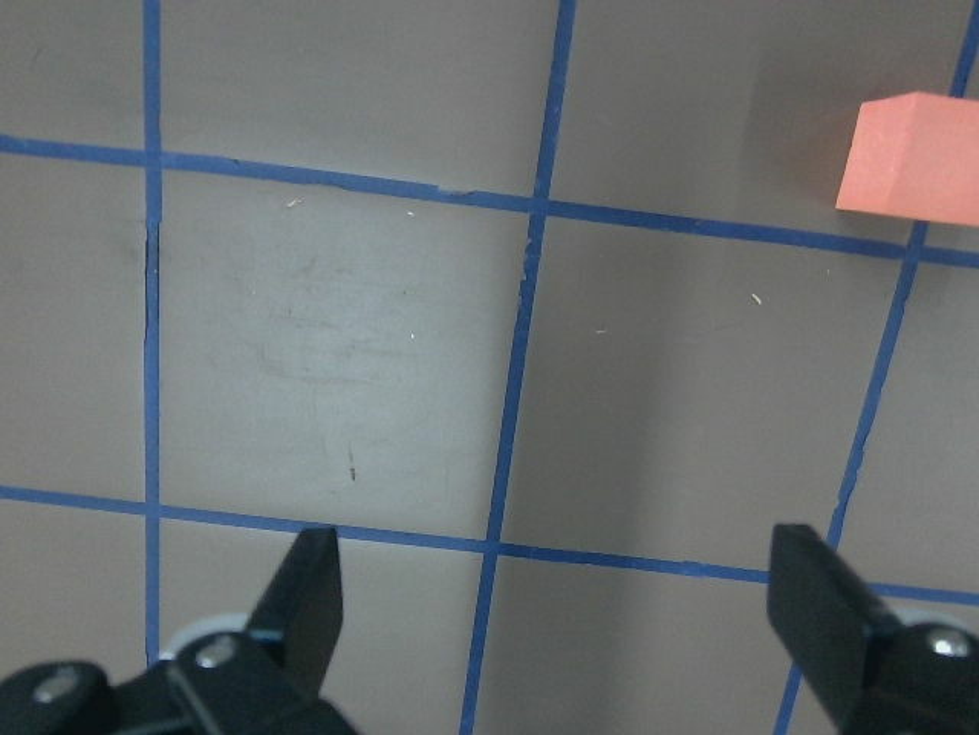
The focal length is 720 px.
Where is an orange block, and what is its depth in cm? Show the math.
Pixel: (912, 164)
Opposite edges: (907, 216), (922, 93)
Span in the image = sqrt((922 - 907)**2 + (216 - 93)**2) = 124 px
Actual span ~ 6.3 cm
Depth = focal length * actual span / span in the image = 720 * 6.3 / 124 = 36.6 cm
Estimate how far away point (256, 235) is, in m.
0.450
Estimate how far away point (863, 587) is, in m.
0.117
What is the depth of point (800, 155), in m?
0.437
